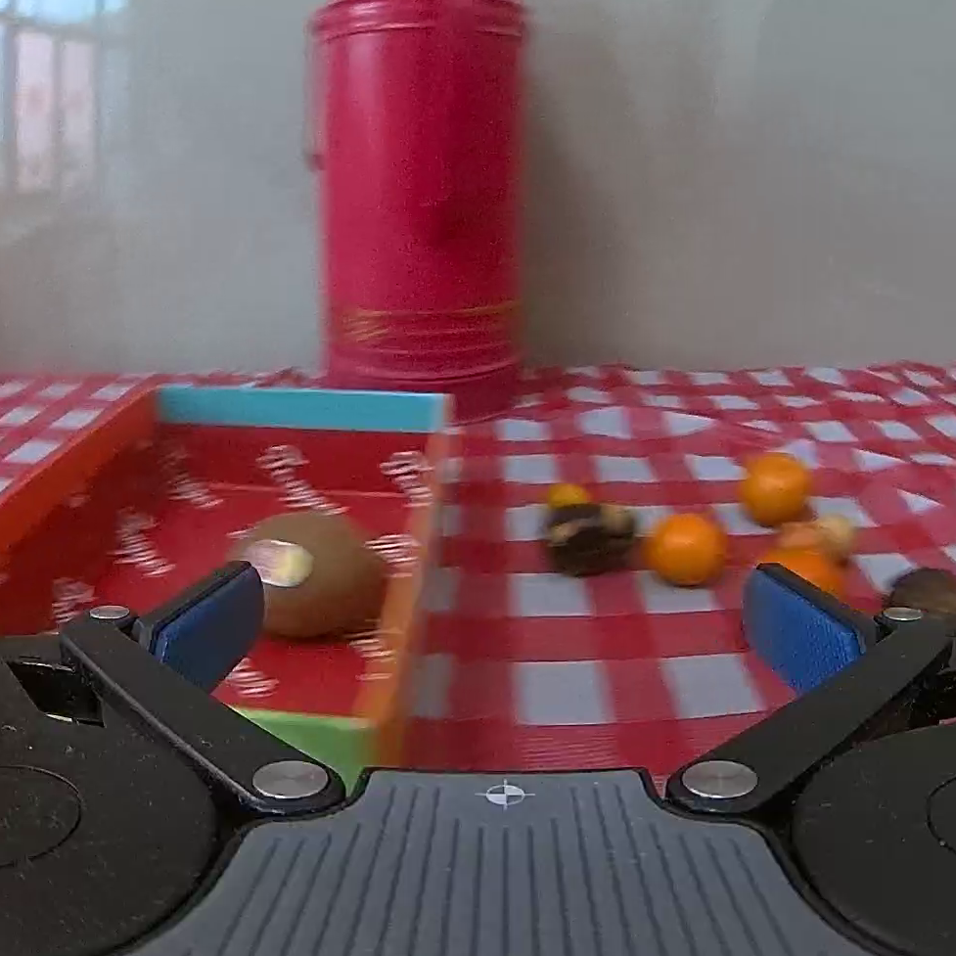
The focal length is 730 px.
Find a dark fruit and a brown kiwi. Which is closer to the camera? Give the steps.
Dark fruit: pixel (590, 536), depth ≈ 30.6 cm
Brown kiwi: pixel (321, 573), depth ≈ 25.1 cm
Depths: 25.1 < 30.6
Closer to the camera: brown kiwi
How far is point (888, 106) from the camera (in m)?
0.580
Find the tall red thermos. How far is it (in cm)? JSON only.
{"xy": [424, 158], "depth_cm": 43.2}
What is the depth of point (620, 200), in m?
0.602
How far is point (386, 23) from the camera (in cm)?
41.1
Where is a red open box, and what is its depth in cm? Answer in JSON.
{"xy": [47, 490], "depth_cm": 26.5}
